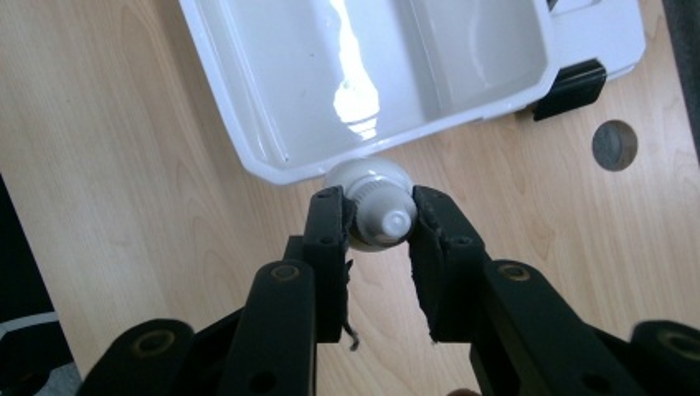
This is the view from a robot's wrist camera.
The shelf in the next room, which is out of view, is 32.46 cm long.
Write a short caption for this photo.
A black gripper holds a small white bottle beside a shiny white tray on a wooden table.
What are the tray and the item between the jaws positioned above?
a wood-grain table
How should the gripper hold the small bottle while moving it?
gently but firmly, keeping it upright
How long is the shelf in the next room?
32.46 cm
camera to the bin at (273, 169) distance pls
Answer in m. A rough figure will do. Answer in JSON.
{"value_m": 0.18}
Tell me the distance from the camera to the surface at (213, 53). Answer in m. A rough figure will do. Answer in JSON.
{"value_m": 0.17}
